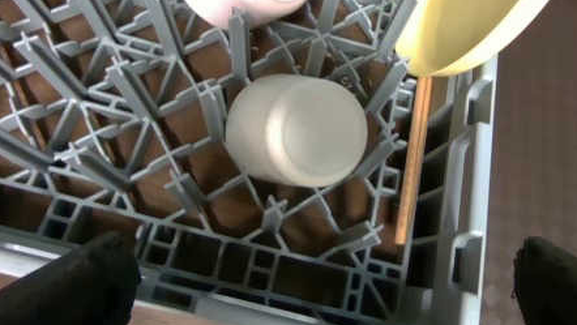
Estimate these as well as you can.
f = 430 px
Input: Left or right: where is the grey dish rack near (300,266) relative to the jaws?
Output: Left.
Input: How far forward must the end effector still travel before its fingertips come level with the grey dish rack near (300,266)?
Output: 13.9 cm.
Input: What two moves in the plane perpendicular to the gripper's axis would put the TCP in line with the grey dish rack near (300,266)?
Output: 1.6 cm to the left and 15.2 cm down.
